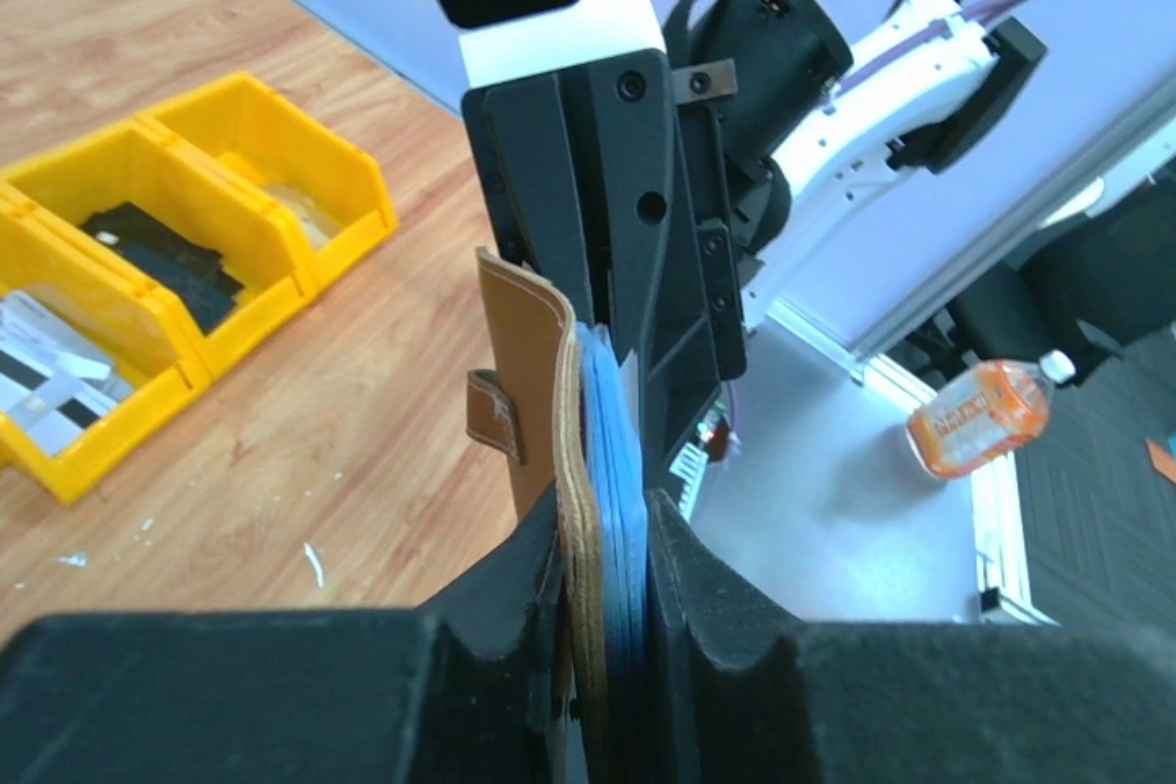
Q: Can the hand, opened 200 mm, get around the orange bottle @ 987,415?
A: Yes
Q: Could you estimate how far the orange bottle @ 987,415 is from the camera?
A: 32.3 in
